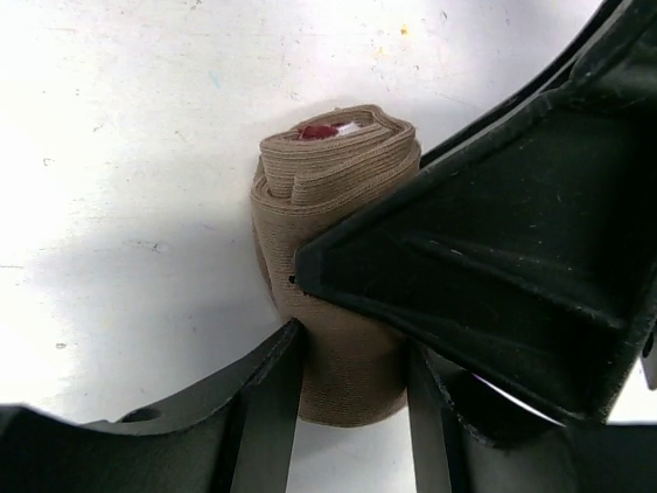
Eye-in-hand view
[request] Is the brown sock at (312,182) within 40 mm of the gripper's line of approach? Write 1 for yes and 0 for no.
[reply] 0
[request] From the fingertips, how far forward (along the gripper axis) is the brown sock at (312,182)? Reply in plain English.
[reply] Roughly 9 mm ahead of the tips.
